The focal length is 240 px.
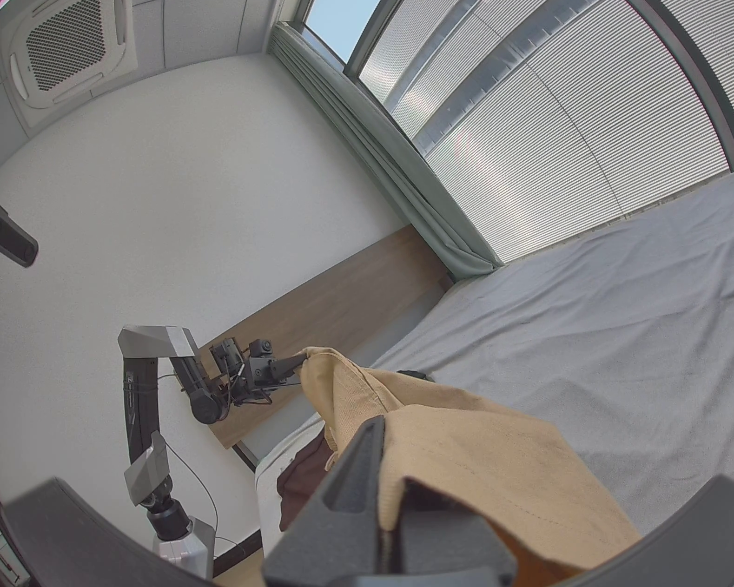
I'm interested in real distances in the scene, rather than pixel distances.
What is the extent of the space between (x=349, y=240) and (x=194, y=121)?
127.8 cm

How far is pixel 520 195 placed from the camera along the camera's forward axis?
998mm

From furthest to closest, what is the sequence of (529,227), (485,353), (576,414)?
1. (529,227)
2. (485,353)
3. (576,414)

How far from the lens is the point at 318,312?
1101 mm

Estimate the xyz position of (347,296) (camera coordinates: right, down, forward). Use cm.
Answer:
(-9.6, 1.3, 117.9)

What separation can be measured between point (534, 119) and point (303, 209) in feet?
4.057

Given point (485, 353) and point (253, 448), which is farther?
point (253, 448)

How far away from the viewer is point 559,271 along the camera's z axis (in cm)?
67.9

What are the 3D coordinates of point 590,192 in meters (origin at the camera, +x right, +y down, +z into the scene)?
(0.976, -0.450, 0.749)

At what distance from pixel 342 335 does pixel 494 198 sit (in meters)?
1.043

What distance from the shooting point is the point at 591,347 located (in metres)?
0.333

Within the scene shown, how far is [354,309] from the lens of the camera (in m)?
1.175

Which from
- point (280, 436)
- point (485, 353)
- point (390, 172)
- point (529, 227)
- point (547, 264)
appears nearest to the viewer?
point (485, 353)

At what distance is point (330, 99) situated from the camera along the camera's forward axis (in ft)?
4.356

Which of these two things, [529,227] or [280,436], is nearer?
[280,436]

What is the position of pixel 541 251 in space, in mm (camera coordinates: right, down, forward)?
(833, -203, 970)

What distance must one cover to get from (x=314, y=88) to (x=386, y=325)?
1.696 m

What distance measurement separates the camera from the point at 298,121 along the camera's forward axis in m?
1.403

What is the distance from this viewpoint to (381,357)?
1.064 meters

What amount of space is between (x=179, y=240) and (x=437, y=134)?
1.442m

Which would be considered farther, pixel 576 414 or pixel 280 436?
pixel 280 436

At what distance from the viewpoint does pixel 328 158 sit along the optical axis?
1417 mm

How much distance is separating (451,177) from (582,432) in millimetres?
1326
